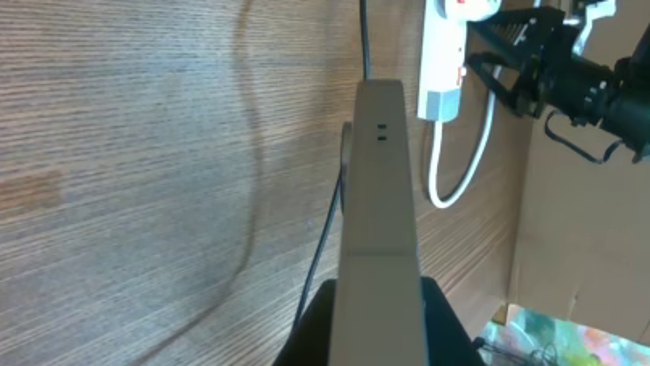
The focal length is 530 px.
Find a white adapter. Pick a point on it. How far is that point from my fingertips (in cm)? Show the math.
Where the fingertips would meet: at (373, 307), depth ~ 9.5 cm
White adapter: at (462, 0), depth ~ 46.0 cm
Ahead = object depth - fingertip depth = 46.0 - 9.5 = 36.5 cm
Right of the fingertips ~ 7.4 cm
Down from the fingertips ~ -14.1 cm
Straight-line distance = sqrt(ahead**2 + right**2 + down**2) = sqrt(36.5**2 + 7.4**2 + (-14.1)**2) = 39.8 cm
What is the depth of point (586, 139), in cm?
83.2
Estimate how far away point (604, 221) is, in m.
0.834
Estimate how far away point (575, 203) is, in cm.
85.7
